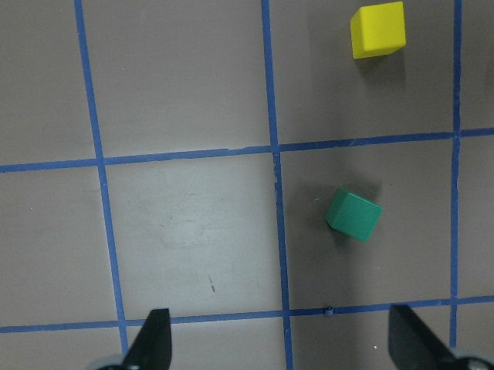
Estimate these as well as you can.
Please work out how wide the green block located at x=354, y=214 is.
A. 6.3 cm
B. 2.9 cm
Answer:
A
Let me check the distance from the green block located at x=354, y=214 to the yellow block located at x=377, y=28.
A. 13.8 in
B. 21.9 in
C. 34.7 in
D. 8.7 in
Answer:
D
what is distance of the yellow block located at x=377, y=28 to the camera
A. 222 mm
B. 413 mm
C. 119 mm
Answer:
B
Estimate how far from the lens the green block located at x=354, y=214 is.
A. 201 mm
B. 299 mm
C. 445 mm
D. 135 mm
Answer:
C
